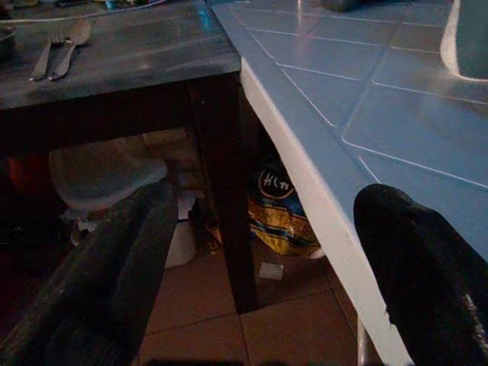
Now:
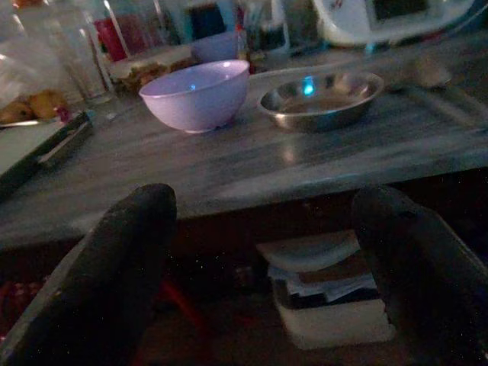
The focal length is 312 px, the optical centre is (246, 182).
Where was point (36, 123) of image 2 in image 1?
out of view
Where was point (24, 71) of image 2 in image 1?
out of view
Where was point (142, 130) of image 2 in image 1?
out of view
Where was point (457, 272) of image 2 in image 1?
on the gripper
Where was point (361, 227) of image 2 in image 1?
on the gripper
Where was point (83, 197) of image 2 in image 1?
out of view
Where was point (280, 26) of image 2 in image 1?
out of view
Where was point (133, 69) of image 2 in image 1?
out of view
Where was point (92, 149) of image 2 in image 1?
out of view
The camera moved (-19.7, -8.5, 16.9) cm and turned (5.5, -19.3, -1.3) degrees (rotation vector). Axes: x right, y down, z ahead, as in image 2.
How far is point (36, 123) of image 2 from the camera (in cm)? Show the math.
Match in image 1: out of view, so can't triangulate
Estimated depth ≈ 57.3 cm
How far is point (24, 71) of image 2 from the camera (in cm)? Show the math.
Match in image 1: out of view, so can't triangulate
Estimated depth ≈ 62.0 cm
